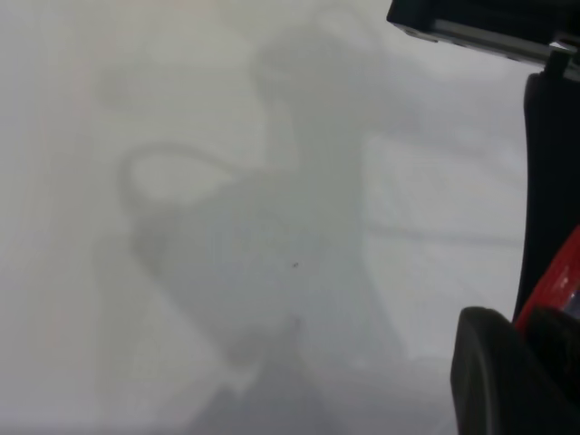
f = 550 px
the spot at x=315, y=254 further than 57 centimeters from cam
Nope.
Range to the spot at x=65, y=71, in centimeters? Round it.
Roughly 27 centimeters.
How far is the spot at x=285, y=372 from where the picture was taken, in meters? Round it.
Roughly 0.25 meters.
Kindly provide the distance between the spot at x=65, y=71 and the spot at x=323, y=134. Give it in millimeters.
Roughly 134 millimeters.
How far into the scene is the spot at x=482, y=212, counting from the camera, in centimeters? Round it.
Roughly 33 centimeters.
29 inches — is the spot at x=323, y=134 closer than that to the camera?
Yep.
